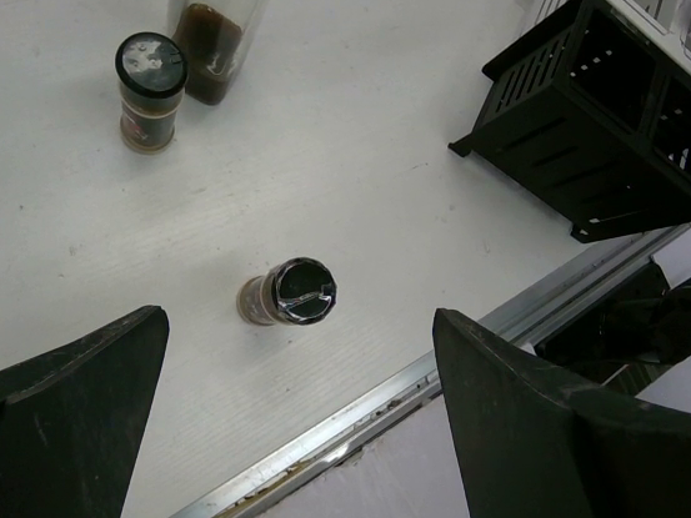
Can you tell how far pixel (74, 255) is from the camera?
338 millimetres.

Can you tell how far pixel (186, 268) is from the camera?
368 millimetres.

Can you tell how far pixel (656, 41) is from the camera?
425 millimetres.

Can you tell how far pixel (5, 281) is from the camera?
318 millimetres.

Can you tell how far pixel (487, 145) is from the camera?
460 millimetres.

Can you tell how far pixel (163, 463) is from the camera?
341 millimetres.

